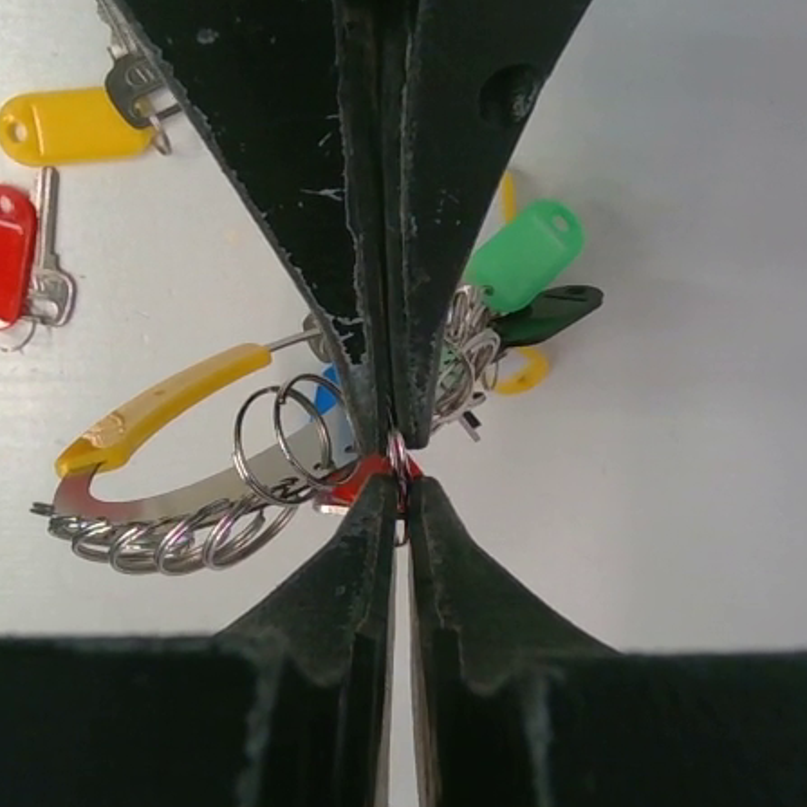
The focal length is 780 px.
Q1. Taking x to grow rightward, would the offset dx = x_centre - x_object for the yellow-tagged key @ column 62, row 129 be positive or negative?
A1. positive

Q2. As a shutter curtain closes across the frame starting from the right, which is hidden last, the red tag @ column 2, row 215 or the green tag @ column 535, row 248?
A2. the red tag

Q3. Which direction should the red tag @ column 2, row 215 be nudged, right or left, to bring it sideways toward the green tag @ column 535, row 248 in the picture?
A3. right

